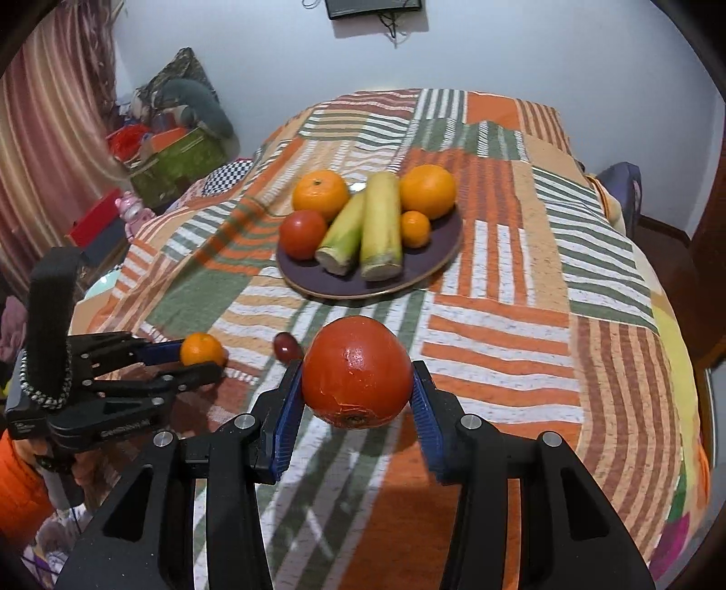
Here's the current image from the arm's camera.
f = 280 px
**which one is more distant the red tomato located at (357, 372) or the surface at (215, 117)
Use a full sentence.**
Of the red tomato located at (357, 372) and the surface at (215, 117), the camera is farther from the surface at (215, 117).

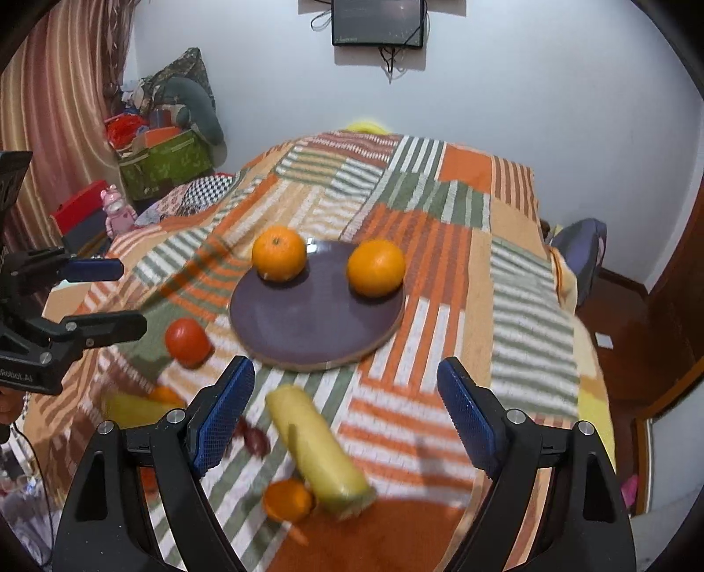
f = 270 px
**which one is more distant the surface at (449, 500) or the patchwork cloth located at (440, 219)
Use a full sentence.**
Of the surface at (449, 500) and the patchwork cloth located at (440, 219), the camera is farther from the patchwork cloth located at (440, 219).

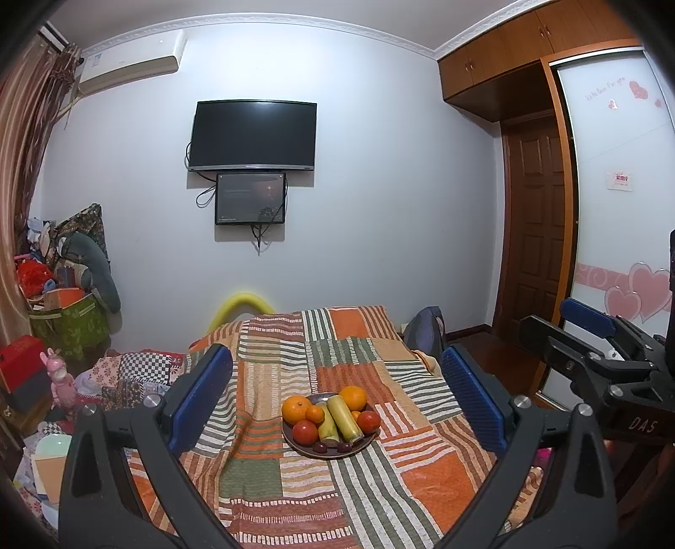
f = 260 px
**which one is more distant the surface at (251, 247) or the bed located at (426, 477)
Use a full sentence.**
Of the surface at (251, 247) and the bed located at (426, 477), the camera is farther from the surface at (251, 247).

